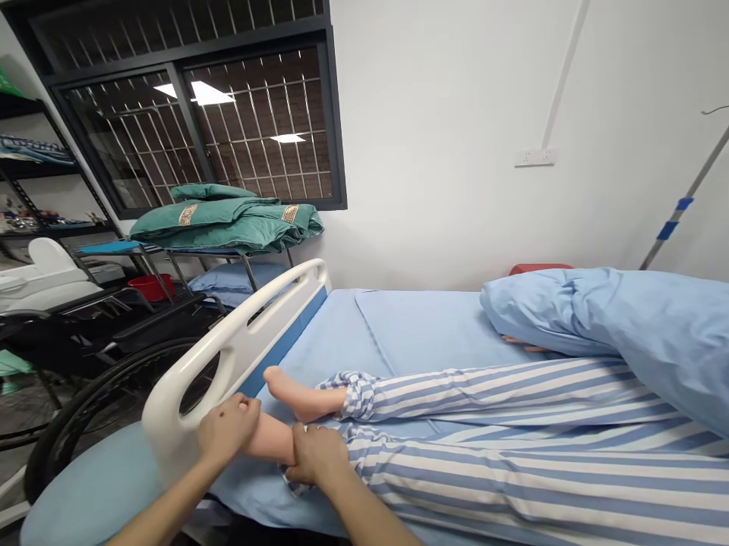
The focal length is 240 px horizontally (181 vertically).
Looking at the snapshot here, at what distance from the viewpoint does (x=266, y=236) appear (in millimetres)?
1054

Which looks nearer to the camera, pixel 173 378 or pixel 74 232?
pixel 173 378

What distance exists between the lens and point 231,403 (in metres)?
0.371

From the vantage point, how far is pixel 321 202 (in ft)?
4.813

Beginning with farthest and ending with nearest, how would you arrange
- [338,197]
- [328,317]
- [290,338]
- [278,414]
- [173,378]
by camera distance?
[338,197] → [328,317] → [290,338] → [278,414] → [173,378]

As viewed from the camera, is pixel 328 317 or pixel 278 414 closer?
pixel 278 414

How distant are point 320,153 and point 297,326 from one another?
6.405ft

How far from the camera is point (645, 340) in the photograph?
1.424ft

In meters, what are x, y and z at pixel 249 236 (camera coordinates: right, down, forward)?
(-0.491, -0.208, 0.975)

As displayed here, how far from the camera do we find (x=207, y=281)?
1.491 m

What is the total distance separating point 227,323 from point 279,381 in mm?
188

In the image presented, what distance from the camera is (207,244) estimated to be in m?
1.170

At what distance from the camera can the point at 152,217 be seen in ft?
3.804

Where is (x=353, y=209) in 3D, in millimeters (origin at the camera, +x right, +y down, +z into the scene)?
(-77, -572, 1606)

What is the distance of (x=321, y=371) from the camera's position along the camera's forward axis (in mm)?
646

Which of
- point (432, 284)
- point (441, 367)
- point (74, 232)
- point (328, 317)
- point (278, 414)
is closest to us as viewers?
point (278, 414)

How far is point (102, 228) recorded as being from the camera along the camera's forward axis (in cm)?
179.2

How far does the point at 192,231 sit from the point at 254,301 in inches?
37.78

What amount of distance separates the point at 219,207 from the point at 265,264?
0.672m

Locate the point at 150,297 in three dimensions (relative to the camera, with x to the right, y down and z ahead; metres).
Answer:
(-1.465, 0.218, 1.537)

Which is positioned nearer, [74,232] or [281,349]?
[281,349]

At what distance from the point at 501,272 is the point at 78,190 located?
2.970 m

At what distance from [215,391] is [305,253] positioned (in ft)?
4.049
